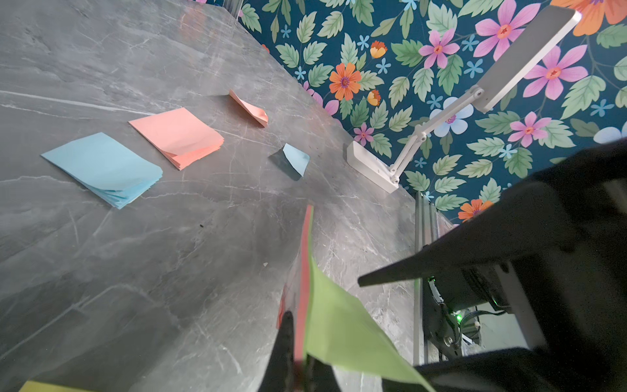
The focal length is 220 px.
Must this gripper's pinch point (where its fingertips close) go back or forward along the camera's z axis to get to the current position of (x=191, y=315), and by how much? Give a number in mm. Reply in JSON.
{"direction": "forward", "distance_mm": 85}

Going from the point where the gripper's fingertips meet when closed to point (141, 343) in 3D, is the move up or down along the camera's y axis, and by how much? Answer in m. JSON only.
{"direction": "down", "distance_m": 0.047}

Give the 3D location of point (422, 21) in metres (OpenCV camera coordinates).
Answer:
(0.265, -0.368, 0.486)

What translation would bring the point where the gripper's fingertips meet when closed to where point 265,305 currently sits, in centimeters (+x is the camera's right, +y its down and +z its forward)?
(-3.8, 5.0, 12.4)

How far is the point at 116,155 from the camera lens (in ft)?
0.69

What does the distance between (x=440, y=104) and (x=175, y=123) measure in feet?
1.92

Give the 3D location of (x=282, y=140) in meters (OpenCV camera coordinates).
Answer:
(-0.038, -0.096, 0.397)

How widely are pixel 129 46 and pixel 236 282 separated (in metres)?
0.35

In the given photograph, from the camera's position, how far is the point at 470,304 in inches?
13.32

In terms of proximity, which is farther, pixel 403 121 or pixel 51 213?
pixel 403 121

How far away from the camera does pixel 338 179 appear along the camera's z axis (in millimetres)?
432

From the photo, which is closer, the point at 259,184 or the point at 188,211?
the point at 188,211

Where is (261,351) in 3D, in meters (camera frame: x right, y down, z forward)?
(-0.037, 0.128, 0.195)

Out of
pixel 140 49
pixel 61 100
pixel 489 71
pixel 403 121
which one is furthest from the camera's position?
pixel 403 121

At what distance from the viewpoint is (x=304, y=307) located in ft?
0.27

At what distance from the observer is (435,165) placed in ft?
2.01

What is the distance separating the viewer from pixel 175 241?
0.21 meters

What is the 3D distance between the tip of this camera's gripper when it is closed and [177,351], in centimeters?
13.0

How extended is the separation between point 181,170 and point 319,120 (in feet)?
1.19

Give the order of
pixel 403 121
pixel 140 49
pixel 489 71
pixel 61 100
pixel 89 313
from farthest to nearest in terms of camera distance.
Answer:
1. pixel 403 121
2. pixel 489 71
3. pixel 140 49
4. pixel 61 100
5. pixel 89 313

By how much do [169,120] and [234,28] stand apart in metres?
0.42

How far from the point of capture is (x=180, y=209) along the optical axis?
0.738 ft

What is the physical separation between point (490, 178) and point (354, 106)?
402 millimetres

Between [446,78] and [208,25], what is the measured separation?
559 millimetres

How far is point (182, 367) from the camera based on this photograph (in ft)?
0.53

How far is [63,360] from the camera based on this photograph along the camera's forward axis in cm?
13.3
